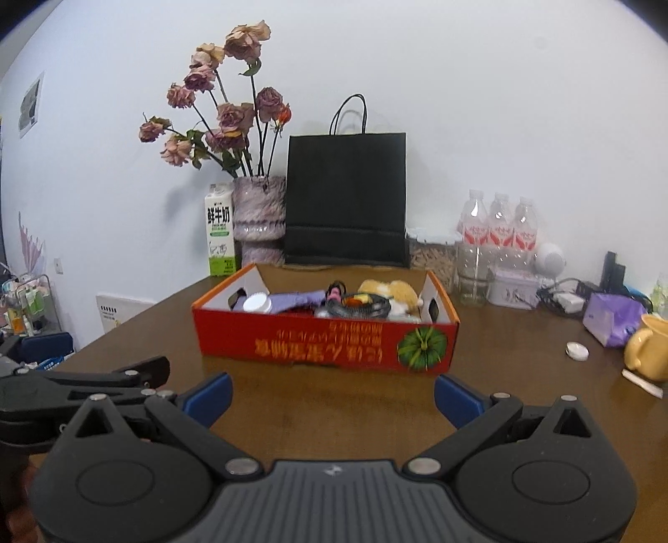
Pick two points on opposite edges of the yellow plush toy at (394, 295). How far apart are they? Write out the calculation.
Physical size: about 9.3 cm
Edges: (371, 280), (417, 309)
Size in pixels = sqrt((417 - 371)^2 + (309 - 280)^2) = 54 px
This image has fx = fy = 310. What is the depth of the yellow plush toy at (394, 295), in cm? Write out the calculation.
Distance = focal length * physical size / size in pixels = 310 * 9.3 / 54 = 53.4 cm
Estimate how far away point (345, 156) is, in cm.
59.2
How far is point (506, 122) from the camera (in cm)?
55.9
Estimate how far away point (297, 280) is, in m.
0.59
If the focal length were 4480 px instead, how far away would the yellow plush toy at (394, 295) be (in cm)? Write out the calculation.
Distance = focal length * physical size / size in pixels = 4480 * 9.3 / 54 = 771.6 cm
